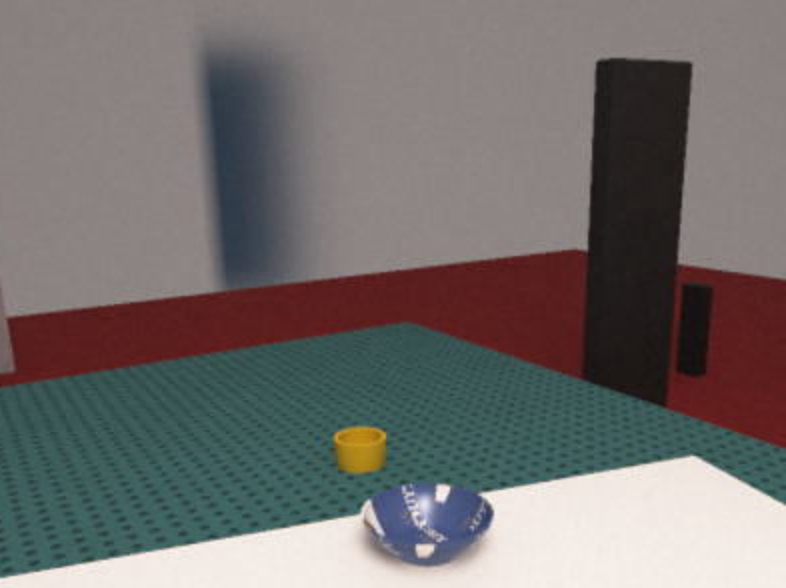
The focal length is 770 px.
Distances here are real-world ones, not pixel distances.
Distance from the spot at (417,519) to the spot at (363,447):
11.3 cm
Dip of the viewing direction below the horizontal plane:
11°
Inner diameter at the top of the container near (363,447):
3.8 cm
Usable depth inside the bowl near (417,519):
2.5 cm
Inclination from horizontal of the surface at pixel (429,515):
46°
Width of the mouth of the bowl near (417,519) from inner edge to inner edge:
8.7 cm
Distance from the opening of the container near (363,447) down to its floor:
2.3 cm
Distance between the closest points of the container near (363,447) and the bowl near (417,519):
9.6 cm
